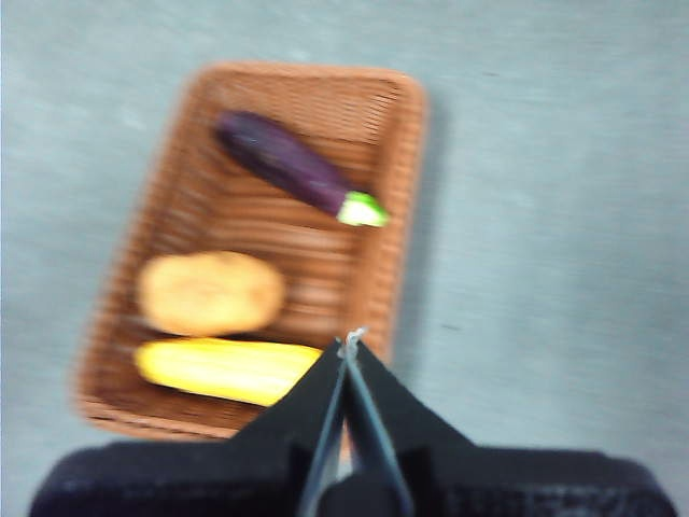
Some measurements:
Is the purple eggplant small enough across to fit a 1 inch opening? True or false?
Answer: False
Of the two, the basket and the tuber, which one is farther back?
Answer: The basket
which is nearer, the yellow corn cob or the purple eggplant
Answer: The yellow corn cob
